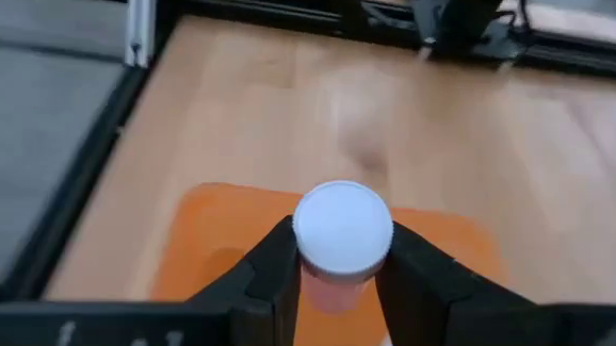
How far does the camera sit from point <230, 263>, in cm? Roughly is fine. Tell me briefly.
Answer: The camera is separated from point <230, 263> by 24 cm.
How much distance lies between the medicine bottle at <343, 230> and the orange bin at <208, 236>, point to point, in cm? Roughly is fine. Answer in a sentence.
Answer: The medicine bottle at <343, 230> and the orange bin at <208, 236> are 17 cm apart.
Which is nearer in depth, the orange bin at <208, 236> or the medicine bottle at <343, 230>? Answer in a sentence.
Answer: Of the orange bin at <208, 236> and the medicine bottle at <343, 230>, the one in front from the camera's view is the medicine bottle.
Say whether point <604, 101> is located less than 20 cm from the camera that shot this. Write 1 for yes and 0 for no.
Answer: 0
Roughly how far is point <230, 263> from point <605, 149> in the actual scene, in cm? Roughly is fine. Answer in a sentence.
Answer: Measured point to point, point <230, 263> and point <605, 149> are 42 cm apart.
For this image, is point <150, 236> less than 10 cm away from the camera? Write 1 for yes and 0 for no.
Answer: 0
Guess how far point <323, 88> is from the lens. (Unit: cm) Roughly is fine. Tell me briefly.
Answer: The distance between the lens and point <323, 88> is 37 cm.
